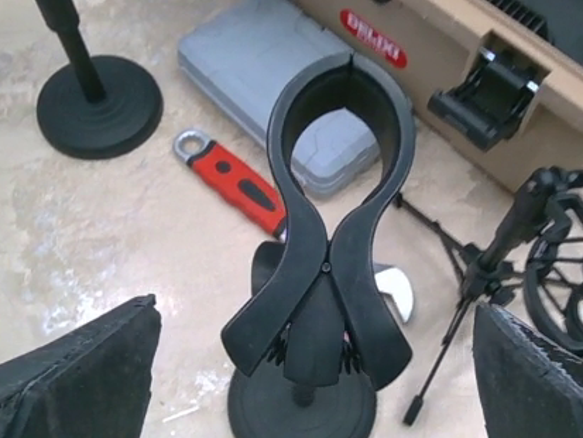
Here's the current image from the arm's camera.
- Compute the depth of the spot at (213,67) in camera coordinates.
- approx. 21.2 inches
- Estimate the camera's range to the spot at (65,428).
- approx. 4.0 inches
- Depth of the spot at (404,212) minus depth of the spot at (467,50)?
- approx. 3.0 inches
- For this image, determine the depth of the spot at (319,140).
- approx. 19.8 inches
